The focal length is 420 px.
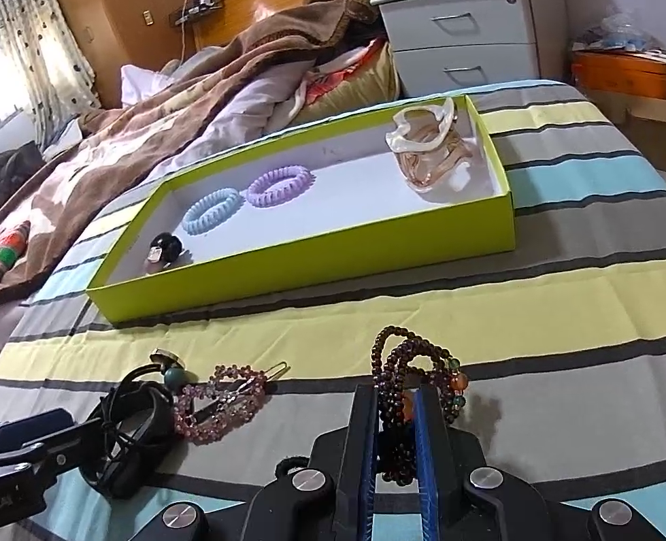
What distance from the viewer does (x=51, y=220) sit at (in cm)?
86.7

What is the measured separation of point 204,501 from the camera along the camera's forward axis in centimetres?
15.1

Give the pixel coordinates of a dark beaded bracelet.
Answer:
(403, 360)

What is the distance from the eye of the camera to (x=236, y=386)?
0.620 ft

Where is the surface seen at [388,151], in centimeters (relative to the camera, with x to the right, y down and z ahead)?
(4.2, -9.4, 31.9)

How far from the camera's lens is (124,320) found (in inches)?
10.71

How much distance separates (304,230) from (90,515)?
0.214m

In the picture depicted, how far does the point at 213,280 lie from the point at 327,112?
82.3cm

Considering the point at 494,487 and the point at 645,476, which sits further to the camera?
the point at 645,476

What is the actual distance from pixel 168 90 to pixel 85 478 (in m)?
1.514

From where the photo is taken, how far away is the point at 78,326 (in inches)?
11.75

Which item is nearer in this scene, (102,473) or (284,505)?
(284,505)

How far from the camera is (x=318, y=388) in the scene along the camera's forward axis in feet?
0.578

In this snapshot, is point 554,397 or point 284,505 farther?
point 554,397

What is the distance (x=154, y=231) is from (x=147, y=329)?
0.387 ft

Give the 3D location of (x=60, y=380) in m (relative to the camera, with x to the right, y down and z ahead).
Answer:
(-0.204, 0.075, 0.255)

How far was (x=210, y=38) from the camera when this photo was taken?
197.1cm

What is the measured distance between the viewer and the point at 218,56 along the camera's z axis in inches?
50.86
